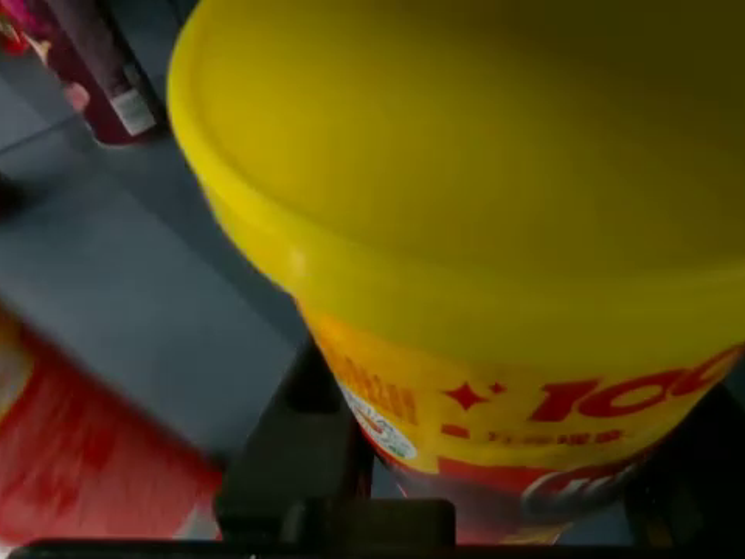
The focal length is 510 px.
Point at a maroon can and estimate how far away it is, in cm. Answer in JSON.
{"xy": [70, 31], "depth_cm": 36.0}
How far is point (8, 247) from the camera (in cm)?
38.0
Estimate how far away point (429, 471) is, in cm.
7.4
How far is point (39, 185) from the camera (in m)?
0.420
